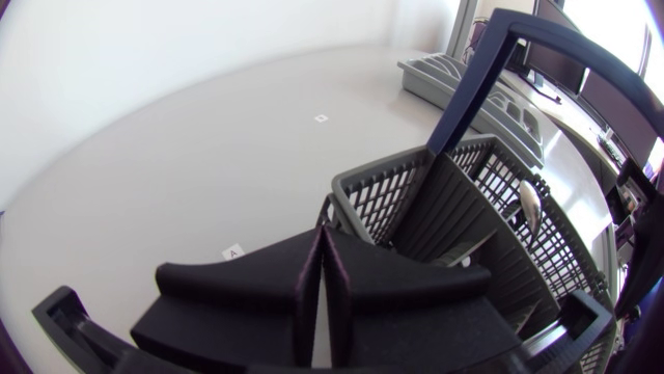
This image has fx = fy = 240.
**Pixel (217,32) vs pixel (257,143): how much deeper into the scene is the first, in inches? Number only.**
3.8

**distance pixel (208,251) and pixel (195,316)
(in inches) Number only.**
7.1

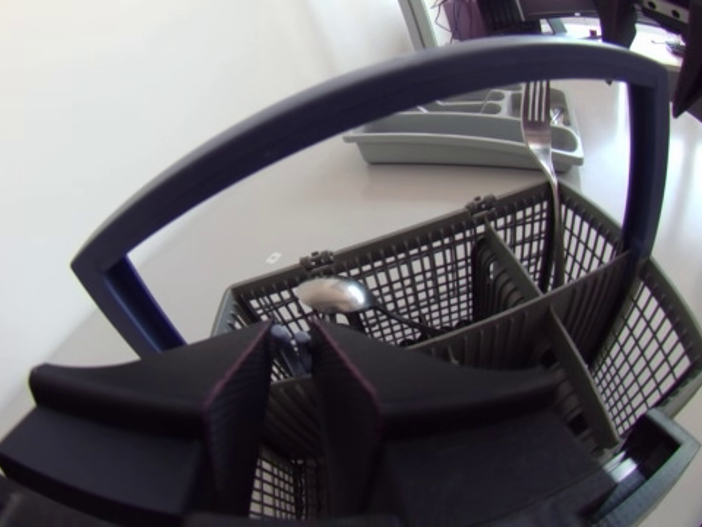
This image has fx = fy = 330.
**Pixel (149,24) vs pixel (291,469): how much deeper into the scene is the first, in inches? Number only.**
8.7

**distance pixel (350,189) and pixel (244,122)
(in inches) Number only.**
16.7

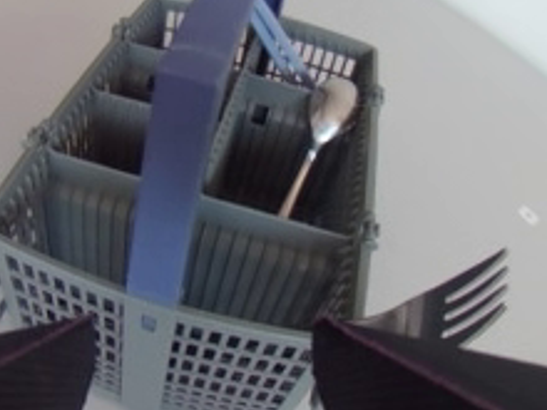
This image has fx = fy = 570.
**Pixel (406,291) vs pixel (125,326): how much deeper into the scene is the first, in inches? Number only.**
6.8

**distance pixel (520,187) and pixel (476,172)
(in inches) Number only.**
1.9

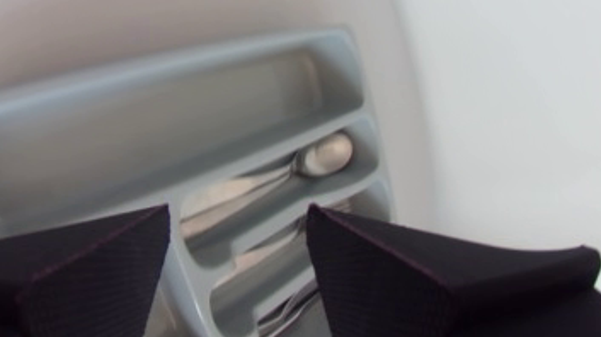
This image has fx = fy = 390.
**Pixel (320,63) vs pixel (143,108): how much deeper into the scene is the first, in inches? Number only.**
4.9

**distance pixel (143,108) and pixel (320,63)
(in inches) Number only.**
7.7

